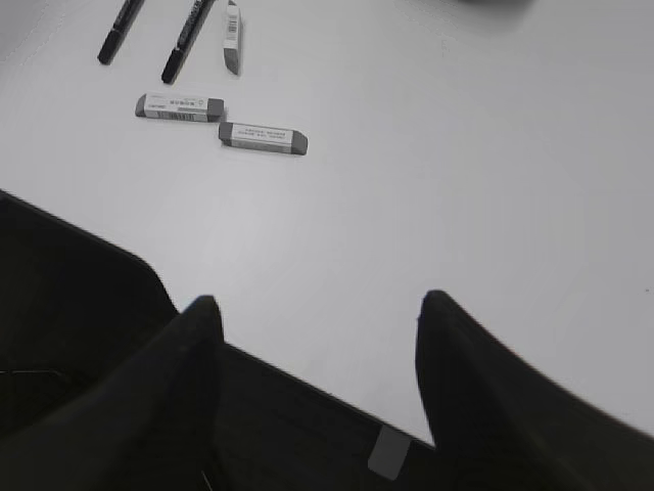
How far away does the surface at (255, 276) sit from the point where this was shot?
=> ~33.0 cm
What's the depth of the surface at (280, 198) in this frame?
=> ~35.5 cm
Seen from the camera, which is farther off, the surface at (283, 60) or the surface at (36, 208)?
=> the surface at (283, 60)
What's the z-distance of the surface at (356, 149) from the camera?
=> ~37.7 cm
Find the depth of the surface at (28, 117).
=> ~36.5 cm
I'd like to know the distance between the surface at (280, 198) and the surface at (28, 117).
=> ~19.2 cm
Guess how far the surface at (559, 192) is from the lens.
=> ~37.6 cm
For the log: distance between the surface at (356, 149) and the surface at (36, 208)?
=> ~22.6 cm
